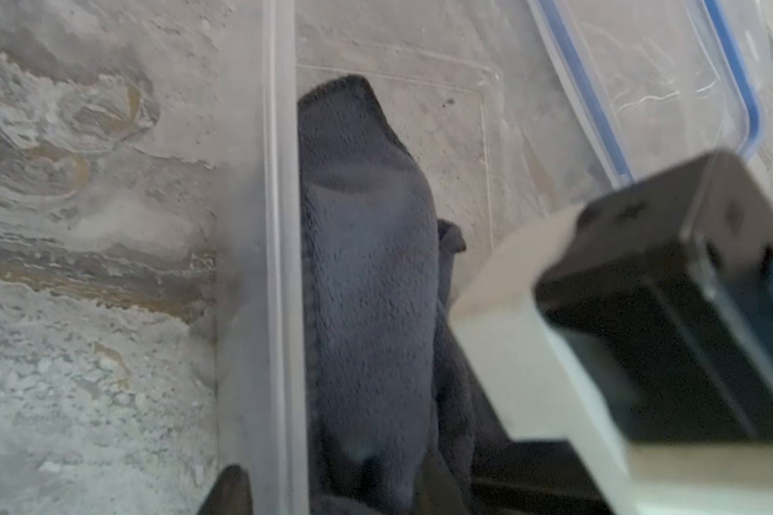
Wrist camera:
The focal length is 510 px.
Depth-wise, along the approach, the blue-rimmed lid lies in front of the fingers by 0.24m.
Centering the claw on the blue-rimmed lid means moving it 0.18m right and 0.04m up.
